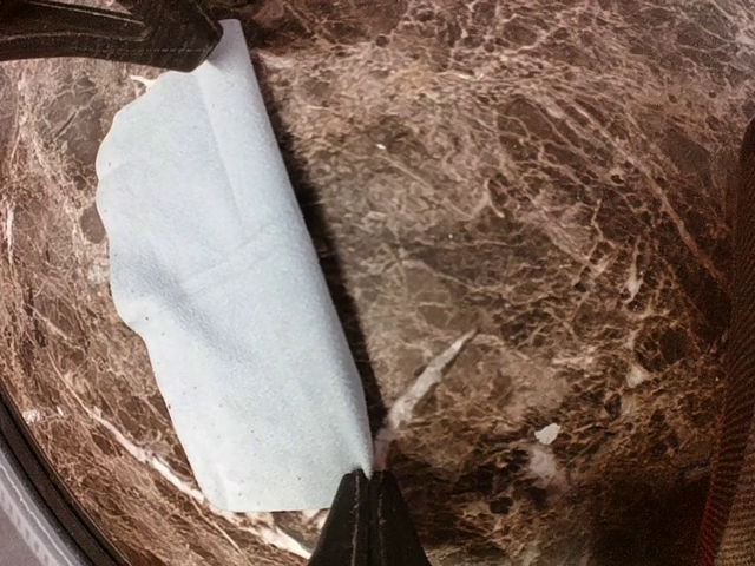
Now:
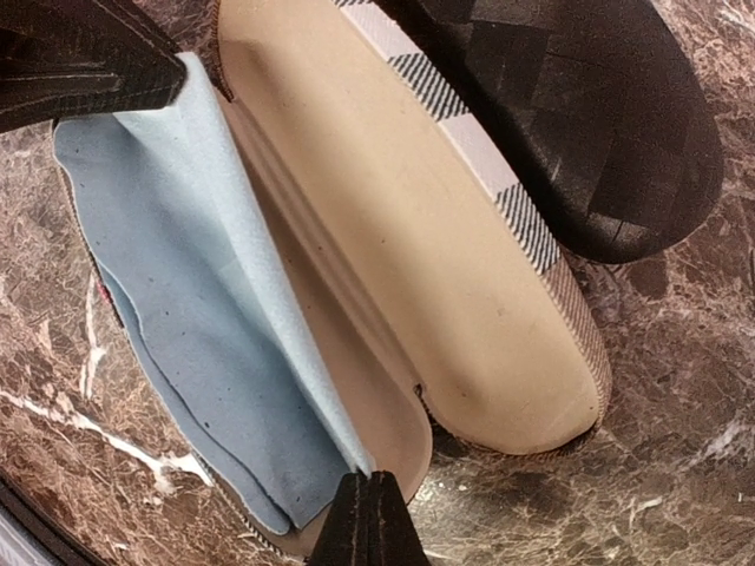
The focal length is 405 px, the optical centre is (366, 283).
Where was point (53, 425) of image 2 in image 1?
[209, 515]
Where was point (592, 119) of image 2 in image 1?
out of view
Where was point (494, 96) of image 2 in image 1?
out of view
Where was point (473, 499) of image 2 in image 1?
out of view
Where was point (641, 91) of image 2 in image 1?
out of view
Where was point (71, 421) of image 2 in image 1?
[256, 531]
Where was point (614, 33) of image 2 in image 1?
out of view
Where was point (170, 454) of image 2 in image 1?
out of view
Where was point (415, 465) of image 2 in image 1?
out of view
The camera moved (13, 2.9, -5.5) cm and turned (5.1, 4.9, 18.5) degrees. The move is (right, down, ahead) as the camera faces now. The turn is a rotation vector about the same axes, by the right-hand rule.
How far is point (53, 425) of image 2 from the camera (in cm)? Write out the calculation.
Same point in image 1: (209, 515)
Lens distortion: too large to triangulate
Depth by eye ≈ 15.8 cm
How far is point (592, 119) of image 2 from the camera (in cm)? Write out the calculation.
Same point in image 1: out of view, so can't triangulate
Depth by eye ≈ 7.7 cm
